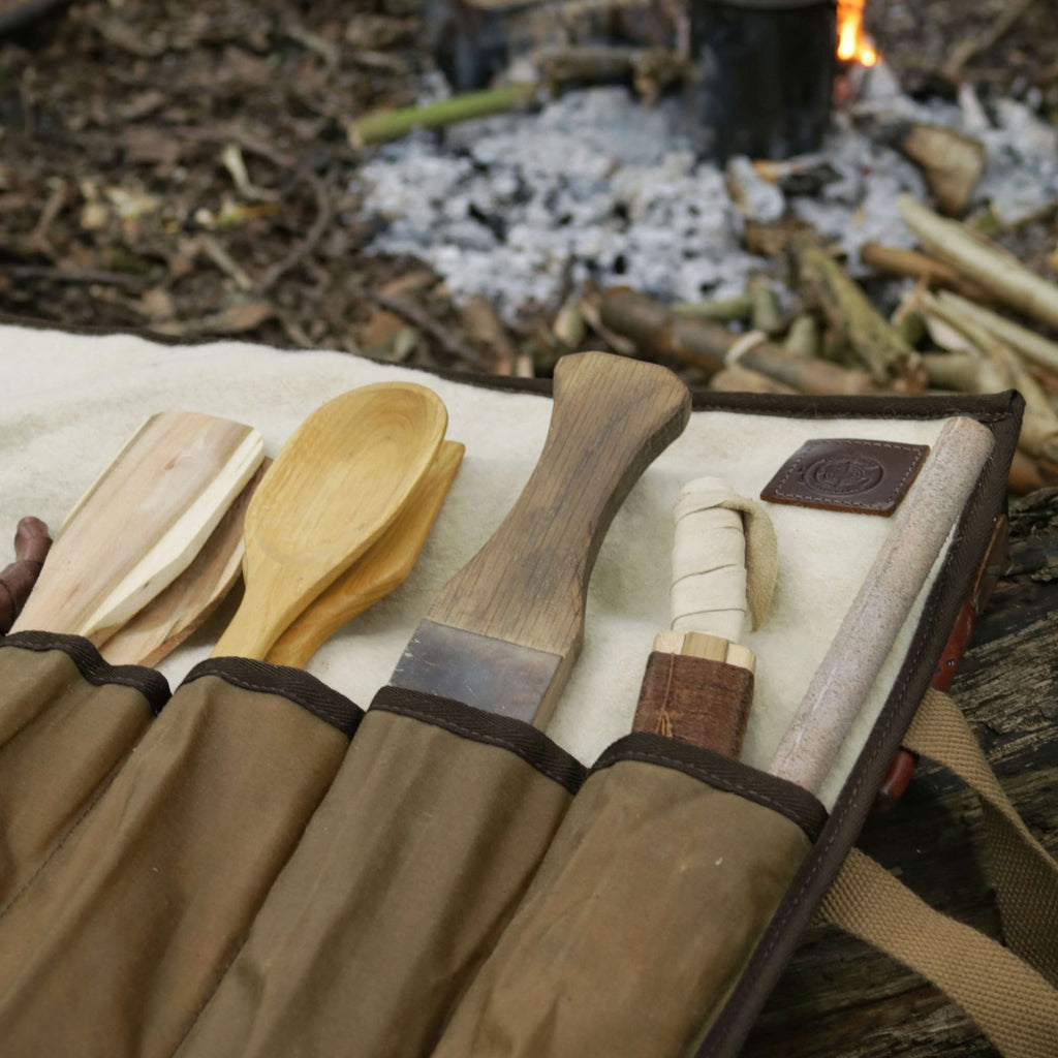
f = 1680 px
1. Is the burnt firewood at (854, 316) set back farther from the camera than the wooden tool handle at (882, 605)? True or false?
true
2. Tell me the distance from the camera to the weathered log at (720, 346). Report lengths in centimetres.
116.7
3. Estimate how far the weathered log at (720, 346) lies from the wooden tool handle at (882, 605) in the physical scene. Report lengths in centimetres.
50.3
